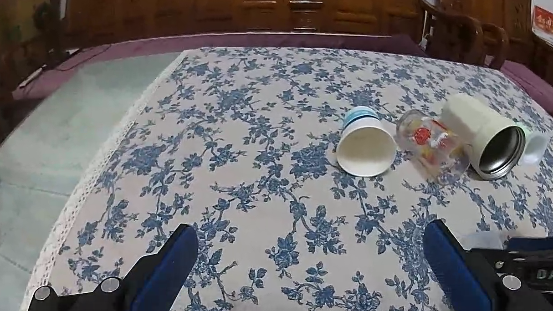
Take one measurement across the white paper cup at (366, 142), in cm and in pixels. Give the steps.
Actual size: about 7.1 cm
Edges: (340, 136), (397, 151)
Size in pixels = sqrt((397 - 340)^2 + (151 - 136)^2) = 59 px
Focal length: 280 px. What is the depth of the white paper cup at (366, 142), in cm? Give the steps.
Depth = focal length * actual size / size in pixels = 280 * 7.1 / 59 = 33.7 cm
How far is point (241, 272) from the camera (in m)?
0.23
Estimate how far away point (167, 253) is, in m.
0.09
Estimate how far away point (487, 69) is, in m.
0.76
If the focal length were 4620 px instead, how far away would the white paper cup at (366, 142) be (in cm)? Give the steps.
Depth = focal length * actual size / size in pixels = 4620 * 7.1 / 59 = 556.0 cm
